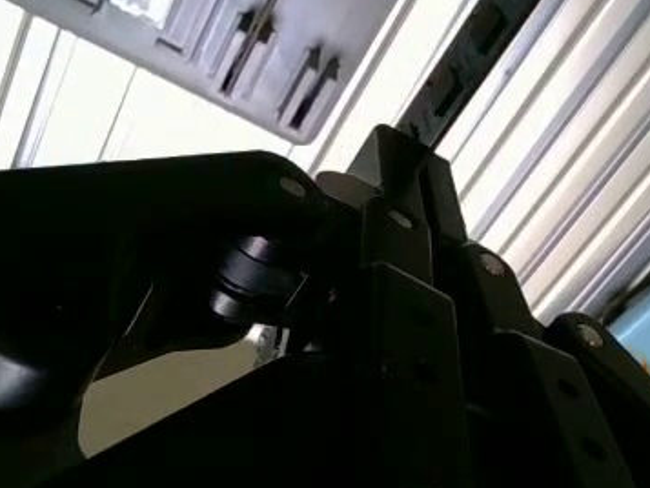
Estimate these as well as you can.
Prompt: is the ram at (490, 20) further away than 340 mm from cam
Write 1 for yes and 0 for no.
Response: 0

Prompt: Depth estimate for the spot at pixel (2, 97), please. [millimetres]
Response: ~366 mm

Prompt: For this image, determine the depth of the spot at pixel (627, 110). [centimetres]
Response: ~35.6 cm

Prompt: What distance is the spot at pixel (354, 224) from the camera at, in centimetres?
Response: ~11.5 cm

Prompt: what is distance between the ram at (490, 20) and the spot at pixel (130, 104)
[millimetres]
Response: ~262 mm

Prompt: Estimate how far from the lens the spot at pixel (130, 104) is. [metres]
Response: ~0.366 m

